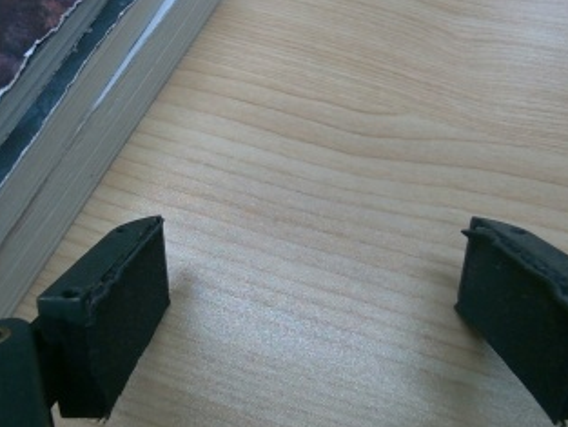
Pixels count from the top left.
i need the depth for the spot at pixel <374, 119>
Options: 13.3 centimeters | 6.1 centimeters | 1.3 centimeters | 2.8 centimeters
13.3 centimeters
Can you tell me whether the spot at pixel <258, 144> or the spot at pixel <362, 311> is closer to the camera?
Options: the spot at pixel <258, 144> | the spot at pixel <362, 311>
the spot at pixel <362, 311>
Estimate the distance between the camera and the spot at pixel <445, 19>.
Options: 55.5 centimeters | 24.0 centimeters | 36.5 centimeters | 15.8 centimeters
15.8 centimeters
